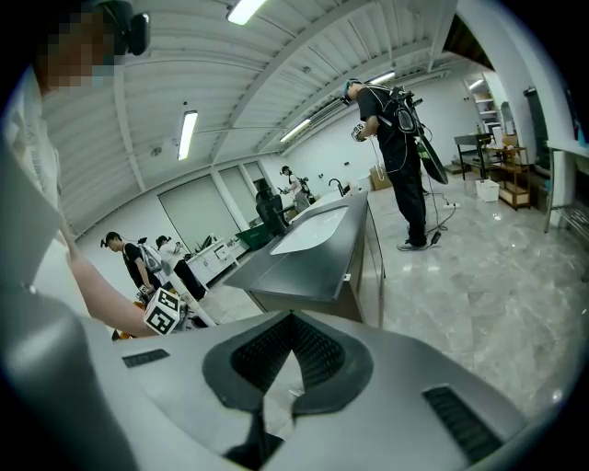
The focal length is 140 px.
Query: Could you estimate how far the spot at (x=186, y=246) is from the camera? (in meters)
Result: about 2.788m
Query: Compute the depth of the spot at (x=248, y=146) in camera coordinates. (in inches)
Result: about 138.4in
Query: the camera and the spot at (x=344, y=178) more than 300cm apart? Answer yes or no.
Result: yes
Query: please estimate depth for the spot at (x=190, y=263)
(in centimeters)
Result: about 238.2cm
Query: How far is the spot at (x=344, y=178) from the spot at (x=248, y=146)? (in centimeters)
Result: about 317.6cm
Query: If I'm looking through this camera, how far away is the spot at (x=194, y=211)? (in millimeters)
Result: about 2987mm
